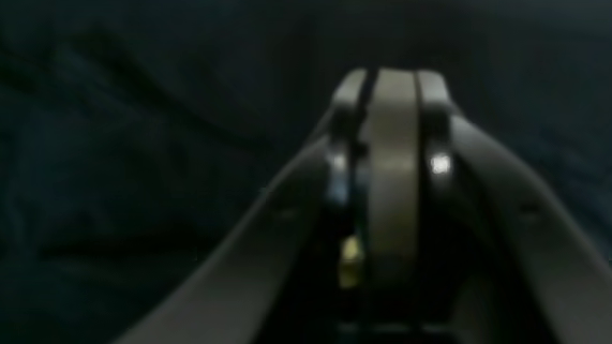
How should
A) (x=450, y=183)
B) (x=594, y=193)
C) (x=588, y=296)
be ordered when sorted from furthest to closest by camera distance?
(x=594, y=193) > (x=450, y=183) > (x=588, y=296)

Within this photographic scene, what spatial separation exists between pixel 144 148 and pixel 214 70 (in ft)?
0.139

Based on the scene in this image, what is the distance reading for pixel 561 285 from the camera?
0.217ft

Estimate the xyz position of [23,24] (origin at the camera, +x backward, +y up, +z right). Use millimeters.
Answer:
(-258, 60, -111)

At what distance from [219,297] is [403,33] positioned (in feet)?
0.578

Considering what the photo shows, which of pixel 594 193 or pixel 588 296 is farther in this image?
pixel 594 193

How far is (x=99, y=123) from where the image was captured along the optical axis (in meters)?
0.252

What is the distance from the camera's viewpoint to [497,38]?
0.218 meters

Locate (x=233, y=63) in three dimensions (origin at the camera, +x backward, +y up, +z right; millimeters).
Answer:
(-240, 43, -27)

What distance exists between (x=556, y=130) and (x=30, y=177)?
0.690 ft

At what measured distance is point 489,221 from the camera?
0.267 ft

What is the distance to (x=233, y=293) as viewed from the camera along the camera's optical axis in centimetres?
7.1

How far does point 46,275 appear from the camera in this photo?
257 millimetres

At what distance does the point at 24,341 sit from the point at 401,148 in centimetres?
22.1

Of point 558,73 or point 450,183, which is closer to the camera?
point 450,183

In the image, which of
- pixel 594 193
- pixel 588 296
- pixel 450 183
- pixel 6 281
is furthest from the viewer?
pixel 6 281

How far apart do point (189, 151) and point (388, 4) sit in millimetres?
98

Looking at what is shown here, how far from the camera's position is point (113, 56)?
0.823 feet

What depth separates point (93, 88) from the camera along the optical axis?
0.253m

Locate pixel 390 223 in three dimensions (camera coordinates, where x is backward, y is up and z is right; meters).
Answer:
(-0.093, -0.008, 0.014)

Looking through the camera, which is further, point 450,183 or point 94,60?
point 94,60

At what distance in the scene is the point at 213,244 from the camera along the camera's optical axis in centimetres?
24.2

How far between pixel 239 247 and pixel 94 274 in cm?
19.2
